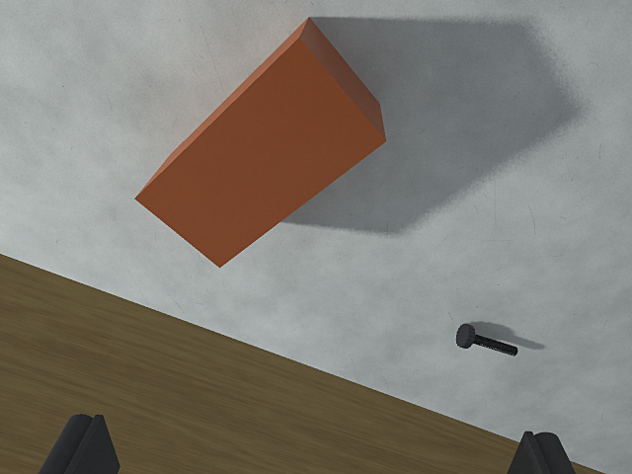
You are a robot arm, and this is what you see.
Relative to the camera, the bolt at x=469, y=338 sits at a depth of 13.6in.
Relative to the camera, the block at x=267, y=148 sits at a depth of 8.8in.
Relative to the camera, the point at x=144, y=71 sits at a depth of 10.3in.
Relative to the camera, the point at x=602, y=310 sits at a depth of 13.5in.
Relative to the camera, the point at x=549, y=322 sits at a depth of 13.9in.
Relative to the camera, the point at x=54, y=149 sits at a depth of 11.6in.
